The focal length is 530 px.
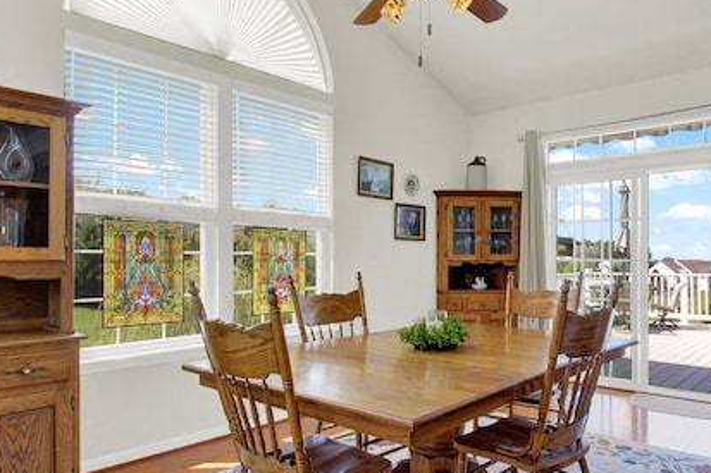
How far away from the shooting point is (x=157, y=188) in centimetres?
358

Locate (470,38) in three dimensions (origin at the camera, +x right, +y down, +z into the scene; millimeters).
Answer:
(1035, -1742, 4690)

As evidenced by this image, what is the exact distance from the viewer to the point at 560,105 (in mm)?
5155

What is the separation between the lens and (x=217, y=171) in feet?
12.6

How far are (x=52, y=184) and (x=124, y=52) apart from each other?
3.58 ft

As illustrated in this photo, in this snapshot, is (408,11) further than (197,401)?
Yes

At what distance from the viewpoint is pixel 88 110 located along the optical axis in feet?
11.0

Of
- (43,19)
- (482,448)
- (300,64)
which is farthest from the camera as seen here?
(300,64)

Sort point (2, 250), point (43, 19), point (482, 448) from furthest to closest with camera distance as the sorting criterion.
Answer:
point (43, 19), point (2, 250), point (482, 448)

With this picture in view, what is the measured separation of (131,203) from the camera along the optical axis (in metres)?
3.43

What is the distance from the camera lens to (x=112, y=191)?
3.40 m

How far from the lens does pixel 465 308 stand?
5245 mm

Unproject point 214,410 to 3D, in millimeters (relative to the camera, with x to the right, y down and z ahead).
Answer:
(-947, 1196, 3734)

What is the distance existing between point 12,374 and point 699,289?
666cm

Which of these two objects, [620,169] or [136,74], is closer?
[136,74]

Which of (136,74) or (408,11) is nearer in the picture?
(136,74)

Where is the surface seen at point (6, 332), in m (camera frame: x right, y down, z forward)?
(-1.70, 0.48, 2.83)

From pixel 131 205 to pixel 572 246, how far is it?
3.91m

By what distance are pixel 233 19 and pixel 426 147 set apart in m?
2.13

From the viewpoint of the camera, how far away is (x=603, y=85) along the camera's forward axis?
4789 mm

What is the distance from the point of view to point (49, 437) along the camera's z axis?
2.61m

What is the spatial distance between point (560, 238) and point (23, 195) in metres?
4.42

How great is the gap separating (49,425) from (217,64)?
95.9 inches
